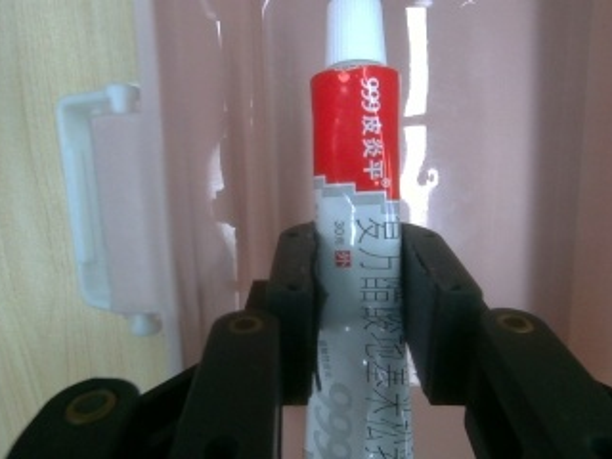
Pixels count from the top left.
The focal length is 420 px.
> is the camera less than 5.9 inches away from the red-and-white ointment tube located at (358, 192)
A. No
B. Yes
B
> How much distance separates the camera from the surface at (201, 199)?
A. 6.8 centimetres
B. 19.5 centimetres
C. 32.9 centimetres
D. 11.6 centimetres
B
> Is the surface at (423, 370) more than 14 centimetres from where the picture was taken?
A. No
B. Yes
A
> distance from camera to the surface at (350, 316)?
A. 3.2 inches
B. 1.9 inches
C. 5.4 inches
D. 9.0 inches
A
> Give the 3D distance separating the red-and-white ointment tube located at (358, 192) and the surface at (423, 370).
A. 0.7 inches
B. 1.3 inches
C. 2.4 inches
B
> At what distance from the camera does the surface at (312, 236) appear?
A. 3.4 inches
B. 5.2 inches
A
